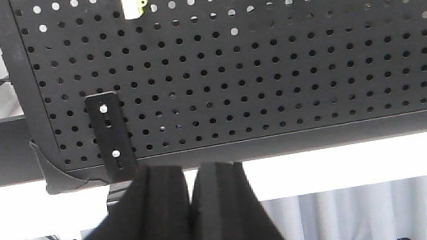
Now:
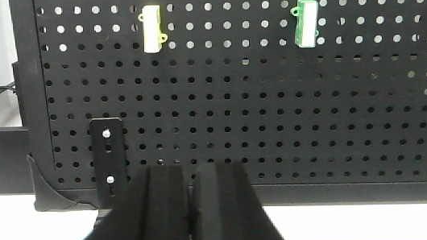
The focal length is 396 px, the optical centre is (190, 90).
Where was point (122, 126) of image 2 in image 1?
[118, 98]
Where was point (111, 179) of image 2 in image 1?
[116, 153]
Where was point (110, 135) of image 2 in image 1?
[108, 110]
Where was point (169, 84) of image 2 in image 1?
[157, 49]
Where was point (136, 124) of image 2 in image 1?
[131, 95]
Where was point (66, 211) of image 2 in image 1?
[78, 190]
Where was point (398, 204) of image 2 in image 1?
[409, 135]
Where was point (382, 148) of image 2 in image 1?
[385, 81]
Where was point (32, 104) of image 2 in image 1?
[24, 90]
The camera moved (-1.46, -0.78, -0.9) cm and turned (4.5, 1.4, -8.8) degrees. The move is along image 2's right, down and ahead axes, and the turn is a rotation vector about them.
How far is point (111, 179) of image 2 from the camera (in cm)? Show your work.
In image 1: (116, 153)
Lens distortion: small
Without the rotation = (116, 153) rotated by (-4.5, -1.4, 8.8) degrees = (93, 173)
Disparity in x = 93 − 111 = -18 px
Pixels from centre = 93 − 190 = -97 px
Depth = (focal length × move right − pixels from centre × move ahead) ÷ disparity = (396 × (-1.46) − (-97) × (-0.9)) ÷ (-18) = (-578.16 − 87.3) ÷ (-18) = -665.46 ÷ (-18) = 37.0 cm
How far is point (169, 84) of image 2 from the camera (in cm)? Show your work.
In image 1: (157, 49)
Lens distortion: small
Without the rotation = (157, 49) rotated by (-4.5, -1.4, 8.8) degrees = (152, 75)
Disparity in x = 152 − 169 = -17 px
Pixels from centre = 152 − 190 = -38 px
Depth = (focal length × move right − pixels from centre × move ahead) ÷ disparity = (396 × (-1.46) − (-38) × (-0.9)) ÷ (-17) = (-578.16 − 34.2) ÷ (-17) = -612.36 ÷ (-17) = 36.0 cm
